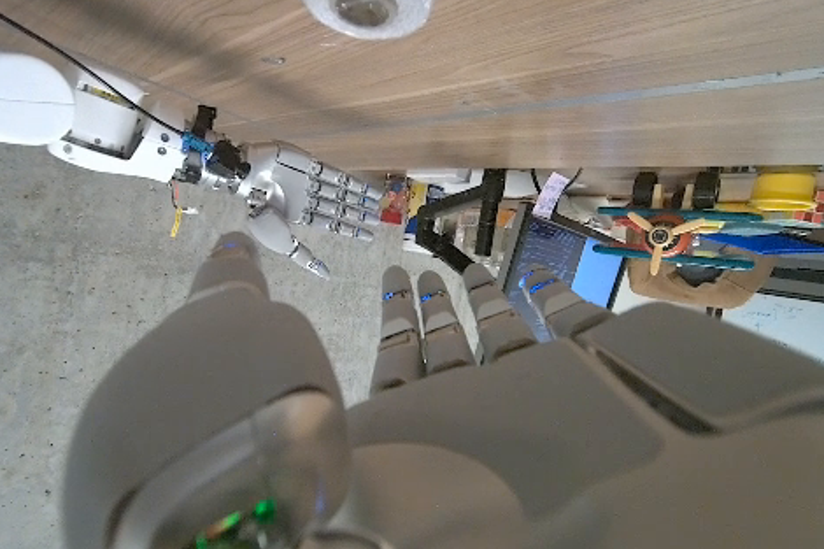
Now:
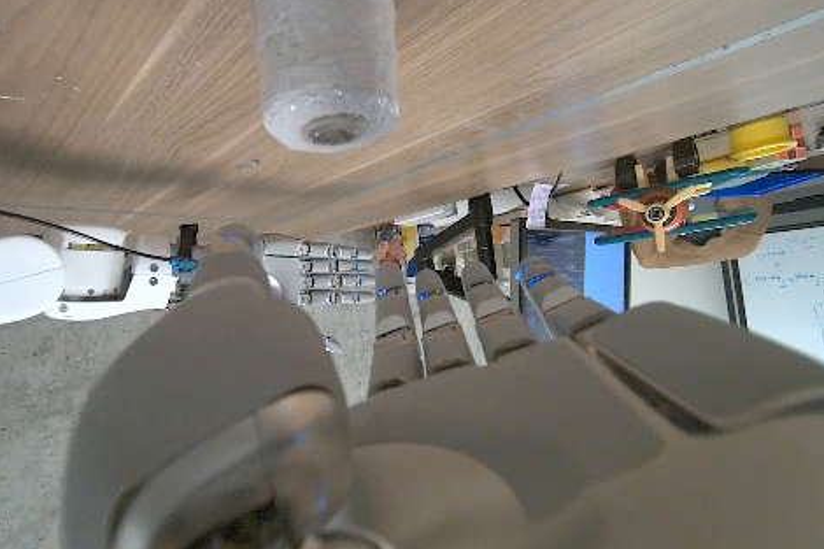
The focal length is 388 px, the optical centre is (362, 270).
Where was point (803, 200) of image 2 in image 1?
[803, 271]
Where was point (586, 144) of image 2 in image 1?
[615, 143]
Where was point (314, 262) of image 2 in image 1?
[323, 185]
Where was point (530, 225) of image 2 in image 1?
[536, 212]
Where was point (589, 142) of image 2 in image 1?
[619, 142]
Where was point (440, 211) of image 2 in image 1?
[454, 175]
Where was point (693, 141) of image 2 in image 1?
[719, 175]
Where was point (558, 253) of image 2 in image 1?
[555, 249]
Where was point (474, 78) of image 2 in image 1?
[522, 29]
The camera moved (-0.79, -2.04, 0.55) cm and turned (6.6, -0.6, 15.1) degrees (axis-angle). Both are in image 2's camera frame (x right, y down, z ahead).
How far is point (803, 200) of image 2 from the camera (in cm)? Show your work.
In image 1: (803, 271)
Lens distortion: small
Without the rotation = (803, 271) rotated by (-6.6, 0.6, -15.1) degrees = (799, 200)
Shift in x = 799 - 803 = -4 px, too small to triangulate
Depth by eye ~ 144.0 cm
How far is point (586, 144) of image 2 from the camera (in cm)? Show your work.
In image 1: (615, 143)
Lens distortion: small, but non-square pixels can throw off triangulation
Depth by eye ~ 52.6 cm
